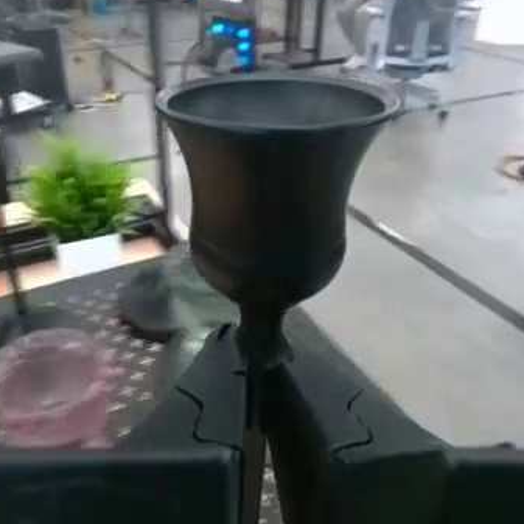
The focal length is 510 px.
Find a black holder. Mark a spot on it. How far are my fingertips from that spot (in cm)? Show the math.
Where the fingertips would meet: pixel (255, 345), depth ≈ 10.9 cm
Black holder: pixel (275, 188), depth ≈ 7.6 cm
Ahead = object depth - fingertip depth = 7.6 - 10.9 = -3.3 cm
Right of the fingertips ≈ 0.0 cm
Down from the fingertips ≈ -2.9 cm
Distance = √(ahead² + right² + down²) = √((-3.3)² + 0.0² + (-2.9)²) = 4.4 cm
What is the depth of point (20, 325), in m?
0.261
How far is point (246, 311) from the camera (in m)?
0.090
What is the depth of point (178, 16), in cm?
514.9
